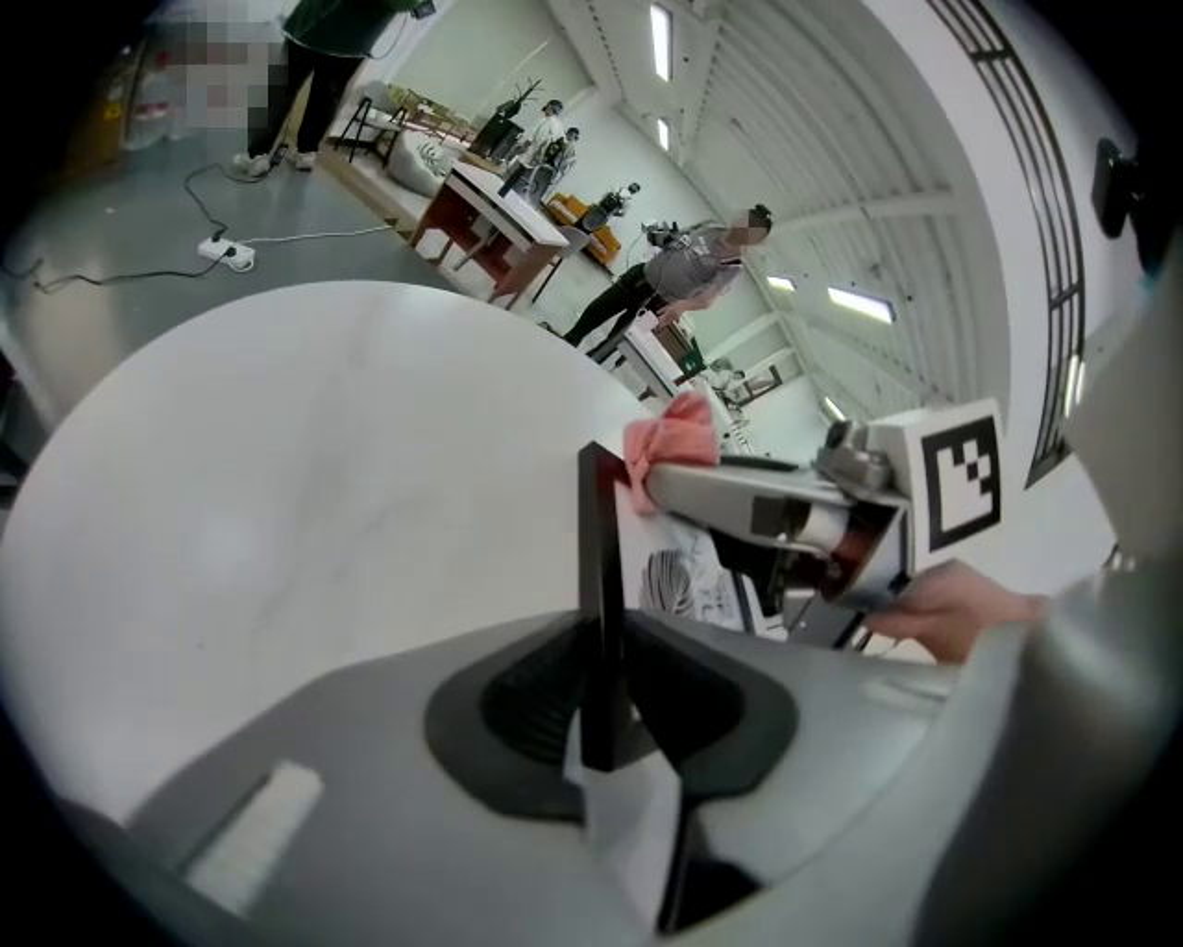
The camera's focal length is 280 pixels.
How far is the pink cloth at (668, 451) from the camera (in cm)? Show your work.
Actual size ≈ 5.5 cm
Endpoints: (629, 474), (712, 426)
Size in pixels = √((712 - 629)² + (474 - 426)²) = 96 px
Depth = focal length · actual size / size in pixels = 280 · 5.5 / 96 = 16.0 cm
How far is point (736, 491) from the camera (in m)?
0.12
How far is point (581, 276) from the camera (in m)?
3.87
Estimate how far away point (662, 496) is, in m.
0.15
